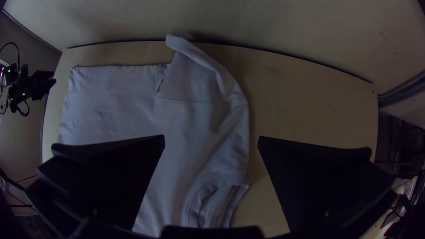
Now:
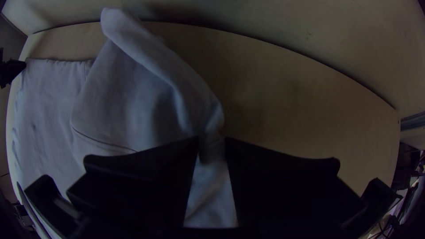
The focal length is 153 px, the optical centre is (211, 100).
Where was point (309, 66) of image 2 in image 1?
[280, 58]
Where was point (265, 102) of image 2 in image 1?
[256, 78]
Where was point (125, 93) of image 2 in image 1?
[192, 77]
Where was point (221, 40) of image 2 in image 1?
[233, 51]
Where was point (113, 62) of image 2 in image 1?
[185, 63]
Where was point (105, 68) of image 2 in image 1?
[181, 66]
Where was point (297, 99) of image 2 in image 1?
[272, 75]
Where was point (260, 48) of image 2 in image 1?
[252, 53]
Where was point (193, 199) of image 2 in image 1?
[225, 125]
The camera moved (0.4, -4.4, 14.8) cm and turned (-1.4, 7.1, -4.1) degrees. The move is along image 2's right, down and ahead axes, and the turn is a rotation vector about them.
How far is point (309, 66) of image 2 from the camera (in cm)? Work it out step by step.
In image 1: (280, 58)
Lens distortion: too large to triangulate
Depth ≈ 13.0 cm
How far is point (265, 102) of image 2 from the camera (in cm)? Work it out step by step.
In image 1: (256, 78)
Lens distortion: small
Without the rotation = (256, 78) rotated by (1.4, -7.1, 4.1) degrees = (238, 77)
Parallax in x = 238 − 265 = -27 px
Pixels from centre = 238 − 211 = 27 px
Depth = (focal length × move right − pixels from centre × move ahead) ÷ parallax = (153 × 0.4 − 27 × 14.8) ÷ (-27) = (61.2 − 399.6) ÷ (-27) = -338.4 ÷ (-27) = 12.5 cm
